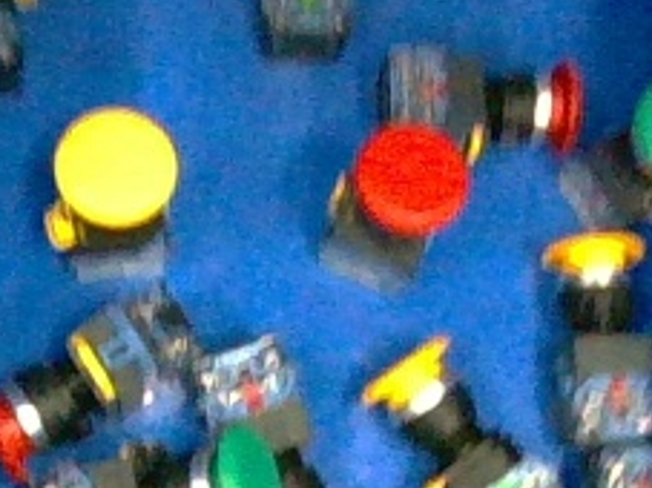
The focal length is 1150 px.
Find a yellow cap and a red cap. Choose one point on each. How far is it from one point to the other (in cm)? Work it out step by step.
Yellow cap: pixel (113, 159), depth ≈ 36.5 cm
Red cap: pixel (412, 170), depth ≈ 37.5 cm
Gap across the image ≈ 9.6 cm
Depth gap = 37.5 - 36.5 = 1.0 cm
Total distance = √(gap across the image² + depth gap²) = √(9.6² + 1.0²) = 9.7 cm
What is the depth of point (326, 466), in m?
0.40
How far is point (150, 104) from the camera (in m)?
0.45
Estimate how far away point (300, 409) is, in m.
0.39
